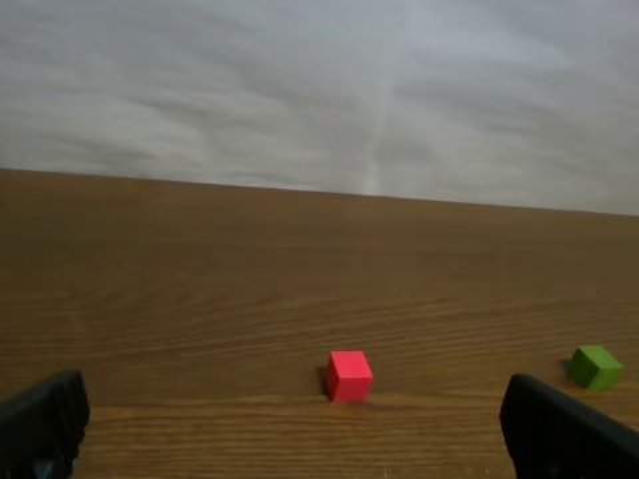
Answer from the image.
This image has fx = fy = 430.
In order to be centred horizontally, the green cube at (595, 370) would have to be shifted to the left.
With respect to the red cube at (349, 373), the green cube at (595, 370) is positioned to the right in the frame.
